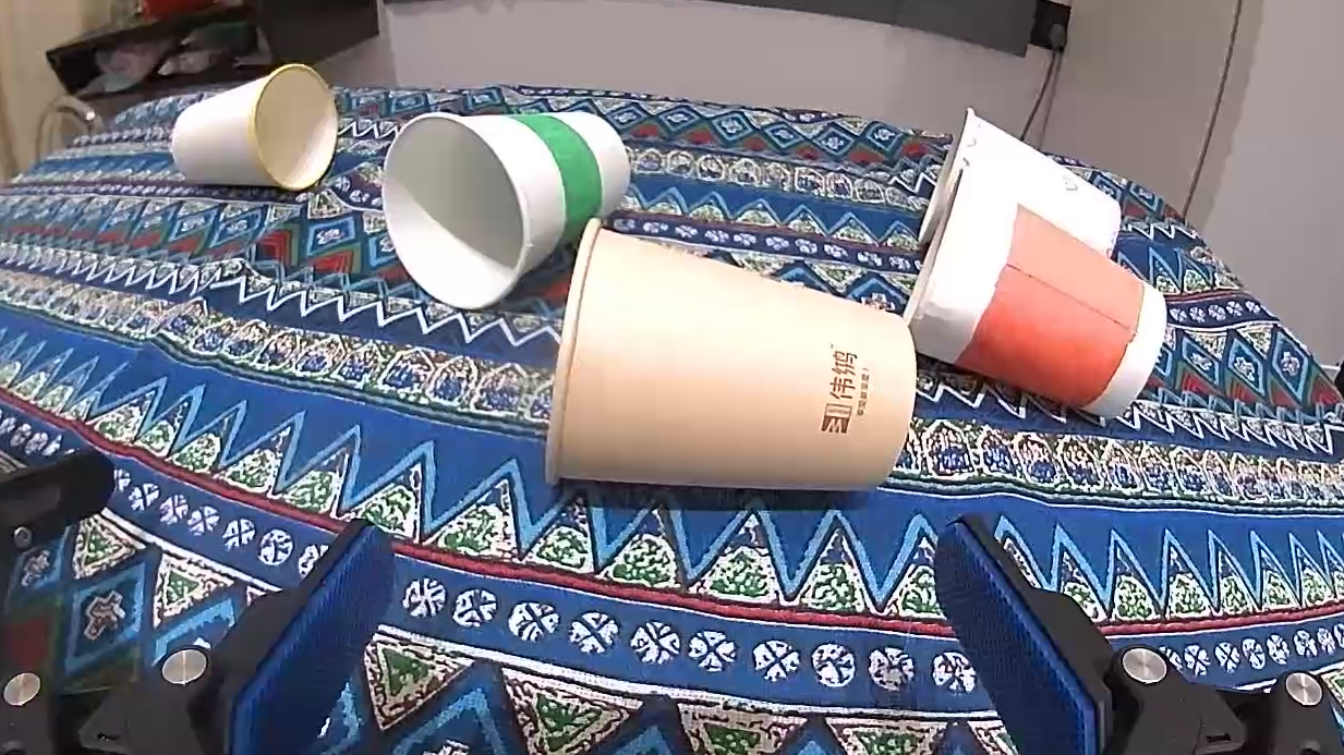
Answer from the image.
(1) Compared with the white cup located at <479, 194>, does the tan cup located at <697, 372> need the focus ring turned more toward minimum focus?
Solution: Yes.
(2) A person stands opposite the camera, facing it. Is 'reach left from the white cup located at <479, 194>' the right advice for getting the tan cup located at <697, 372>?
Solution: Yes.
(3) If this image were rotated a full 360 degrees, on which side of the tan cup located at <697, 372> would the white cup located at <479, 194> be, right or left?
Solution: Left.
